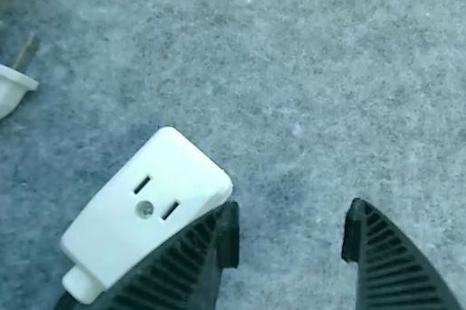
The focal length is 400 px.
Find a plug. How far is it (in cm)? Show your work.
Location: (169, 183)
Opposite edges: (67, 290), (203, 154)
Span in pixels = sqrt((203 - 67)**2 + (290 - 154)**2) = 192 px
Actual span ~ 5.8 cm
Depth = focal length * actual span / span in pixels = 400 * 5.8 / 192 = 12.1 cm
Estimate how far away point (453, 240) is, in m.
0.148
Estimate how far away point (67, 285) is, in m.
0.123
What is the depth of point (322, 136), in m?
0.153
